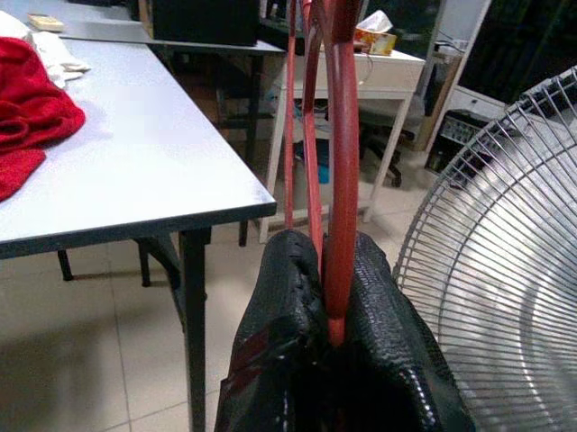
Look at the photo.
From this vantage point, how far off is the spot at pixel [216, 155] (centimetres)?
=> 41.9 centimetres
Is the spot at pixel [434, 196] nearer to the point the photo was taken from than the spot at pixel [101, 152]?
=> Yes
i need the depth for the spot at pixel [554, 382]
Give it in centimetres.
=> 24.2 centimetres
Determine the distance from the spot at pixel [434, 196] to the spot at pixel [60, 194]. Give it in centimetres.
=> 33.0 centimetres
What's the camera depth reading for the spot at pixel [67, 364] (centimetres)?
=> 89.7 centimetres
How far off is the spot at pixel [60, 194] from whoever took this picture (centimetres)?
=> 31.5 centimetres
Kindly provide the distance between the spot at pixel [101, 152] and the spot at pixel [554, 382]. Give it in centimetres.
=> 44.1 centimetres
